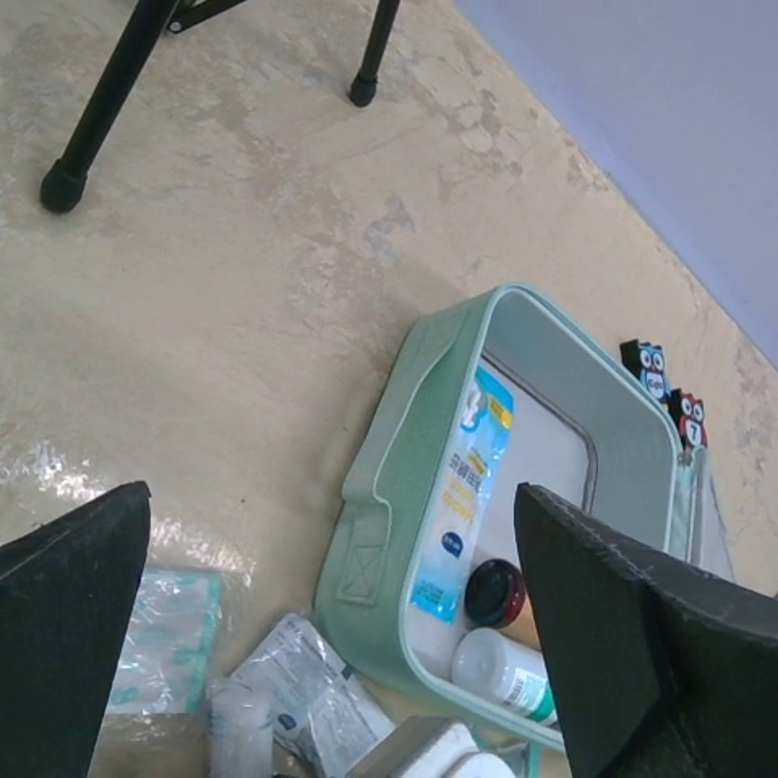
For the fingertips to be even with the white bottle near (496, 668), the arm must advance 5 centimeters.
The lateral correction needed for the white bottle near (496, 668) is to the right.
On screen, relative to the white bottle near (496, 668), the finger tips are higher.
